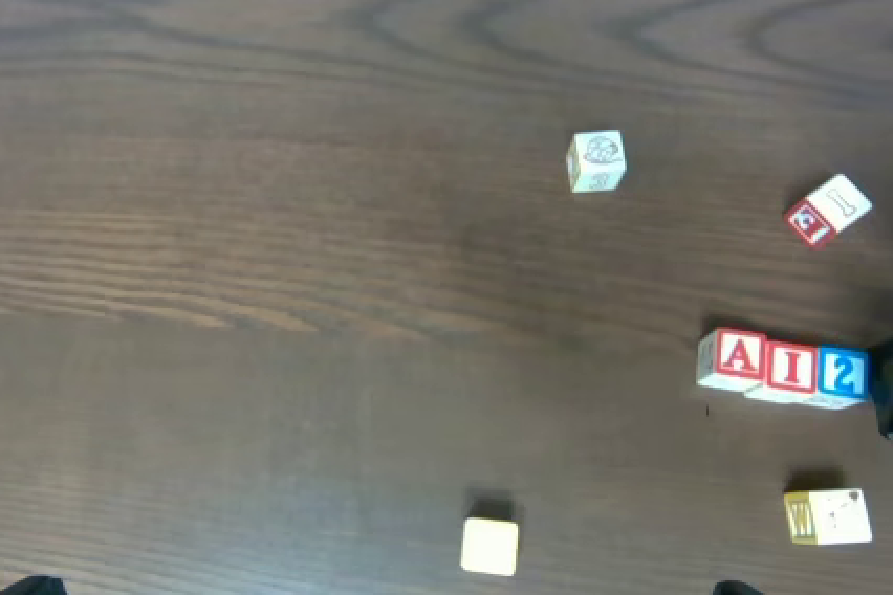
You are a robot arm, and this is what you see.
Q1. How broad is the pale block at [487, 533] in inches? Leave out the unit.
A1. 1.2

